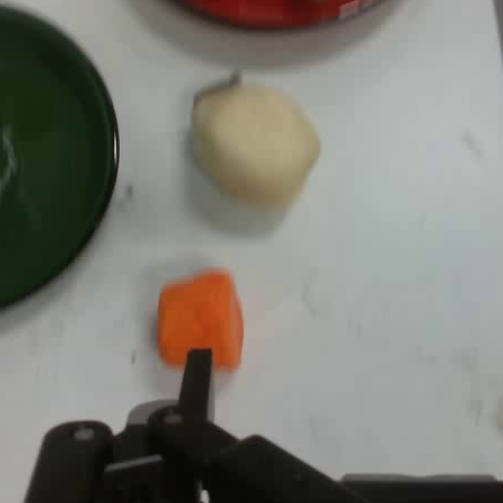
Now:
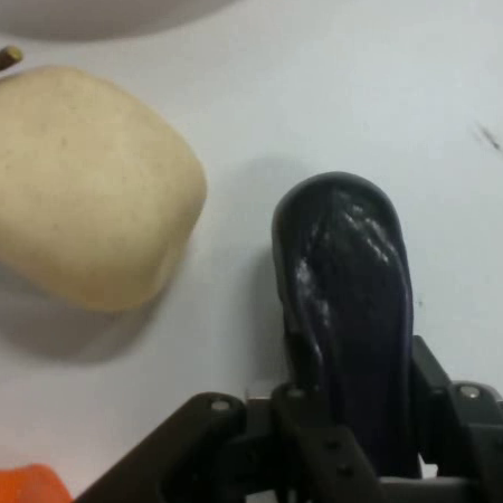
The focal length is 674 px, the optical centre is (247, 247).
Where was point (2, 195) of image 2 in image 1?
[234, 140]
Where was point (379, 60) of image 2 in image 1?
[410, 94]
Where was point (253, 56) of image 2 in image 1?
[342, 87]
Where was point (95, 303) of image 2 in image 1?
[263, 199]
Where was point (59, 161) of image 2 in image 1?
[259, 128]
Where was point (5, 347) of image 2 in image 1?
[204, 225]
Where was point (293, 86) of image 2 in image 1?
[363, 104]
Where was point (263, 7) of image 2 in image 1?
[350, 61]
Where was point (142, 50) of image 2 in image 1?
[284, 80]
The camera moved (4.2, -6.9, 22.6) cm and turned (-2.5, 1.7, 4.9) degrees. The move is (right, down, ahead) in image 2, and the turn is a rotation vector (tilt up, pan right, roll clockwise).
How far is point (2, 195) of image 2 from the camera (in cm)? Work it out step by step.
Same point in image 1: (234, 140)
Lens distortion: small
Corrected for the turn = (234, 140) rotated by (2.5, -1.7, -4.9) degrees = (203, 112)
Shift in x = 203 − 2 = 201 px
Pixels from centre = 203 − 247 = -44 px
Depth = (focal length × move right − pixels from centre × move ahead) ÷ shift = (674 × 4.2 − (-44) × 22.6) ÷ 201 = (2830.8 − (-994.4)) ÷ 201 = 3825.2 ÷ 201 = 19.0 cm
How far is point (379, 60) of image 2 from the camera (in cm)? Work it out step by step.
Same point in image 1: (410, 94)
Lens distortion: small
Corrected for the turn = (410, 94) rotated by (2.5, -1.7, -4.9) degrees = (376, 51)
Shift in y = 51 − 60 = -9 px, too small to triangulate
Depth by eye ≈ 26.4 cm
